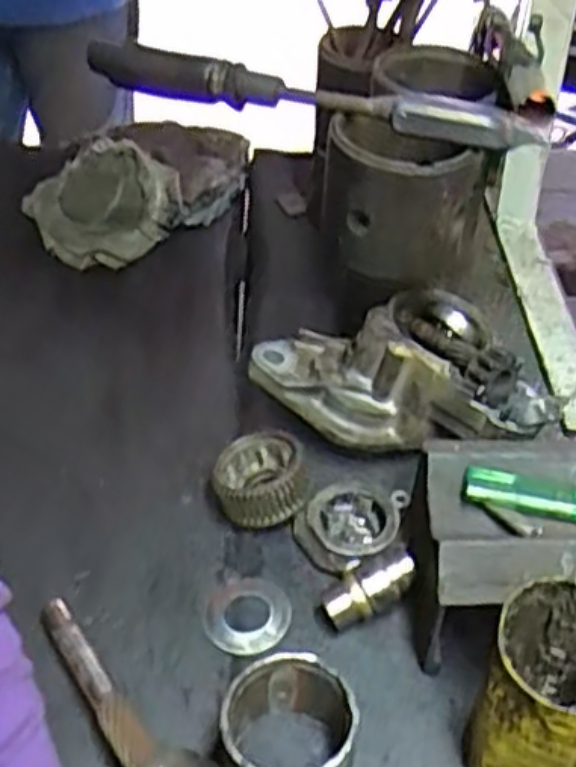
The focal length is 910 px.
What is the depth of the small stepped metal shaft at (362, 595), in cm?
53.9
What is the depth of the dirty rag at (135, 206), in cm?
87.8
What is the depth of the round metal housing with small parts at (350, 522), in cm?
58.8
